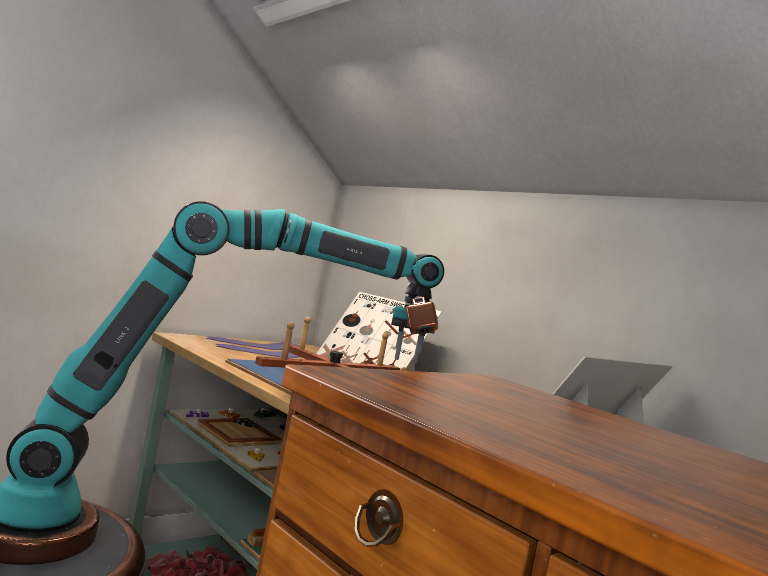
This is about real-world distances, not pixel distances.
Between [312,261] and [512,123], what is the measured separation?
1.124 metres

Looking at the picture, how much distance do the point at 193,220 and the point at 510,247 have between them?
99.1 cm

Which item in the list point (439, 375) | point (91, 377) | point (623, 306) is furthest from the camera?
point (623, 306)

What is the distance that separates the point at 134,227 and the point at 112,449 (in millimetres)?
765

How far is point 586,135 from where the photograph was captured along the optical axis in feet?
5.178

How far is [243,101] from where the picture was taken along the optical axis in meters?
2.244

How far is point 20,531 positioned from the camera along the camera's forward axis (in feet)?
4.221

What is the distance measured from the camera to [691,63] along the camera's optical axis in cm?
125.9

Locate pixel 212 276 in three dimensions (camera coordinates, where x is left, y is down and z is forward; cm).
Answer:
(63.1, -4.2, 226.5)

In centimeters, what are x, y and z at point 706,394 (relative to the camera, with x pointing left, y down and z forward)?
(-76.2, 25.2, 145.5)

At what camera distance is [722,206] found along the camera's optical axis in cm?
148.4

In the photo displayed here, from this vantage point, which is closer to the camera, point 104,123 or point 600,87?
point 600,87

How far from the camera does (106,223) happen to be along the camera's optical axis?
1.992 meters

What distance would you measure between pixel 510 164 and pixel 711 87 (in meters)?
0.645

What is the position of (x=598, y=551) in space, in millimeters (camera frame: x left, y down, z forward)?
(-188, 231, 539)

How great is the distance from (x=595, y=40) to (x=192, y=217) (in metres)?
0.966

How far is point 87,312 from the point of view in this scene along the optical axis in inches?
78.50

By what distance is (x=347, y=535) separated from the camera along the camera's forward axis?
764mm

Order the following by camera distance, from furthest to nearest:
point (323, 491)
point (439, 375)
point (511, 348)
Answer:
point (511, 348), point (439, 375), point (323, 491)

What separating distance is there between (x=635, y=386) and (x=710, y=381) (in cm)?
18.0

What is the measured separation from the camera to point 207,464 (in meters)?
2.261

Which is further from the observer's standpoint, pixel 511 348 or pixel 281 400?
pixel 511 348
